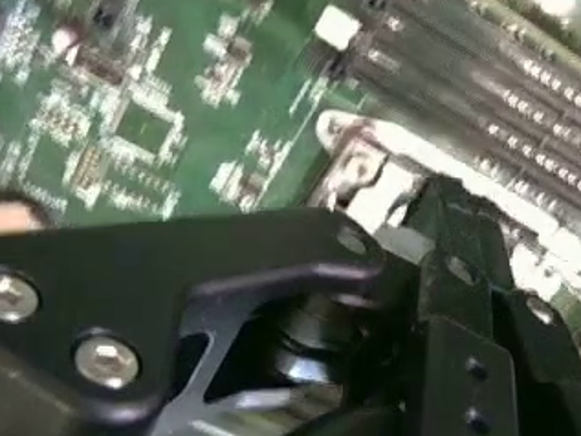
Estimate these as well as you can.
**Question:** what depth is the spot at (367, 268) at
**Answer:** 11 cm

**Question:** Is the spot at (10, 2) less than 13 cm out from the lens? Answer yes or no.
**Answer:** no

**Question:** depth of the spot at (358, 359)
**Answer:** 11 cm

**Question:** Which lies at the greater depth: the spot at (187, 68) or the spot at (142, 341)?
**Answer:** the spot at (187, 68)

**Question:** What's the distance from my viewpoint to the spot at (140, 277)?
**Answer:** 8 cm

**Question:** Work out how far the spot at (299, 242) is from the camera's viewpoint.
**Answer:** 10 cm

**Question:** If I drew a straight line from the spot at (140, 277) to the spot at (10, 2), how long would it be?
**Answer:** 15 cm

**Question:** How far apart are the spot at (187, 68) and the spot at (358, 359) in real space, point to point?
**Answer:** 12 cm

